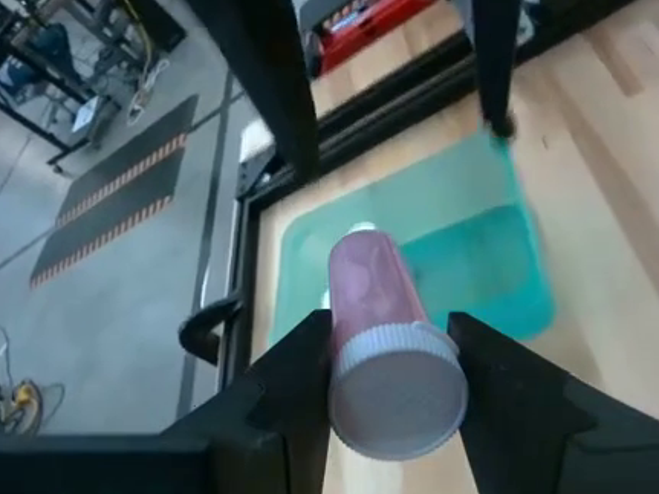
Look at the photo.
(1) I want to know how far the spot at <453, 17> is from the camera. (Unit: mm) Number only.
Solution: 525
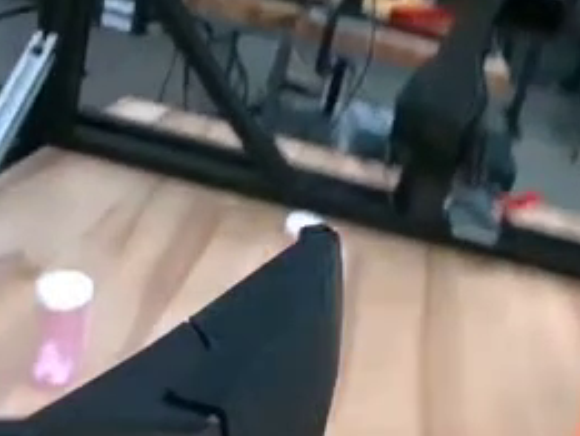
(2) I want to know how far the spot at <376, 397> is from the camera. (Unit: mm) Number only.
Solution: 484
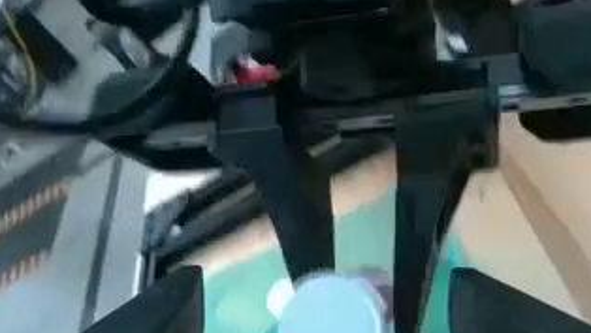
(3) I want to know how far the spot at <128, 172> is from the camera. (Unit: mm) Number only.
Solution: 2733
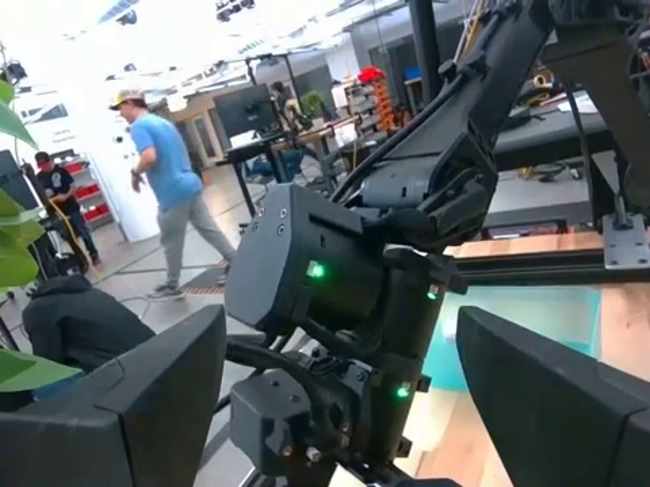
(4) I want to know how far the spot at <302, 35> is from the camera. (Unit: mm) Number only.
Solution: 4993
